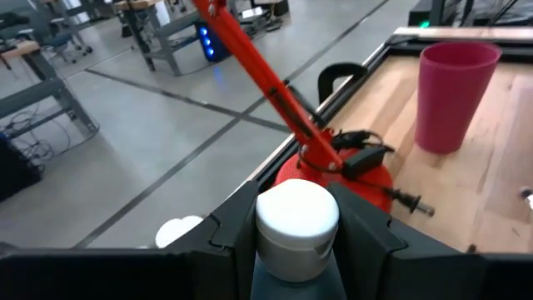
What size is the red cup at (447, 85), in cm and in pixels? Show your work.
True size ≈ 14.0 cm
Edges: (422, 147), (466, 42)
Apparent size = √((466 − 422)² + (147 − 42)²) = 114 px
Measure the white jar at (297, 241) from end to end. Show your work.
True size ≈ 3.3 cm
Edges: (297, 179), (297, 282)
Apparent size = 282 − 179 = 103 px
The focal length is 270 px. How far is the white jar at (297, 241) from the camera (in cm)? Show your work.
Distance from the camera = focal length × true size ÷ apparent size = 270 × 3.3 ÷ 103 = 8.7 cm
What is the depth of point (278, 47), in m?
3.200
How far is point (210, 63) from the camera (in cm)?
328.1
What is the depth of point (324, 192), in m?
0.092
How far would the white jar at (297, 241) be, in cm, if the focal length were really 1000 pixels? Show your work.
Distance from the camera = focal length × true size ÷ apparent size = 1000 × 3.3 ÷ 103 = 32.0 cm
